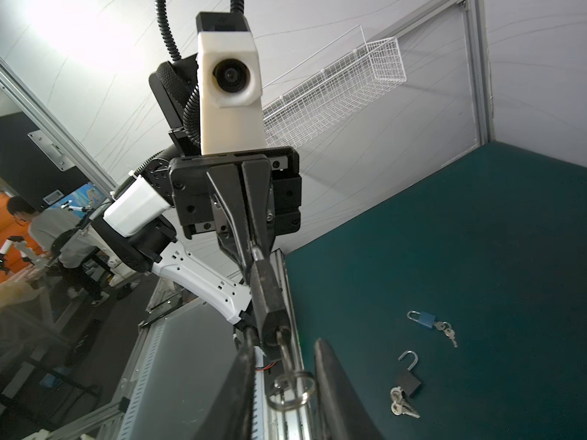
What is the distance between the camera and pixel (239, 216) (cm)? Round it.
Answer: About 15 centimetres
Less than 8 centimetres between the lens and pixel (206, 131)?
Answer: No
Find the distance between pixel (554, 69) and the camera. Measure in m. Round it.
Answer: About 0.53 metres
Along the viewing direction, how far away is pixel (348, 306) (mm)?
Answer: About 581 millimetres
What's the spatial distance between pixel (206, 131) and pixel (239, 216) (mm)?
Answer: About 71 millimetres
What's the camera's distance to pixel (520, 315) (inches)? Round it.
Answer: About 17 inches
